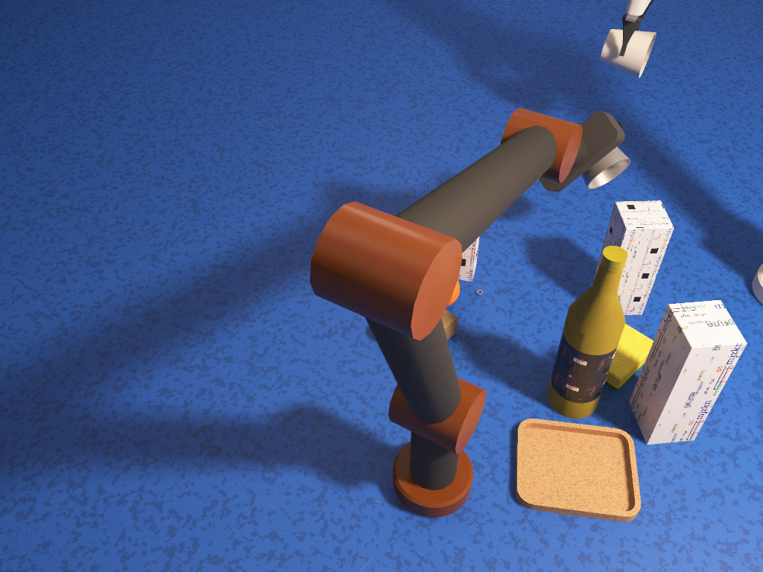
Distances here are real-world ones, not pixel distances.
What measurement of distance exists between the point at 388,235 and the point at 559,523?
0.59m

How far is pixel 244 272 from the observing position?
128.9 centimetres

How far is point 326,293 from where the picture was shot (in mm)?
549

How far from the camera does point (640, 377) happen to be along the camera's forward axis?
3.364 feet

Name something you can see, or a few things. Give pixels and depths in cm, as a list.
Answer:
- box (642, 247): 109.3 cm

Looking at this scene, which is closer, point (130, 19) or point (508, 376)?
point (508, 376)

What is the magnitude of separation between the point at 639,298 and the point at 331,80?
3.259 ft

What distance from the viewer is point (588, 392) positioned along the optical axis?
39.70 inches

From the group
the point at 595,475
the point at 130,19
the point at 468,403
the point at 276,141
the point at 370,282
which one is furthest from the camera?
the point at 130,19

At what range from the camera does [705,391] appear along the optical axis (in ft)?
3.08

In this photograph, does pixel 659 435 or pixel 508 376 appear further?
pixel 508 376

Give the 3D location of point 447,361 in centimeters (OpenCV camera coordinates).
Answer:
(6.5, 7.5, 69.4)

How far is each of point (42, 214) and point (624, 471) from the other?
1182mm

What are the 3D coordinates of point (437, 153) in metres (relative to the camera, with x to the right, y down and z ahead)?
(0.124, -0.294, 1.552)

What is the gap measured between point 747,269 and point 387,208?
68.0 centimetres

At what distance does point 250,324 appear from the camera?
3.934ft

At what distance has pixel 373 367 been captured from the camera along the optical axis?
1.13 m

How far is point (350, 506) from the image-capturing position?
959 mm
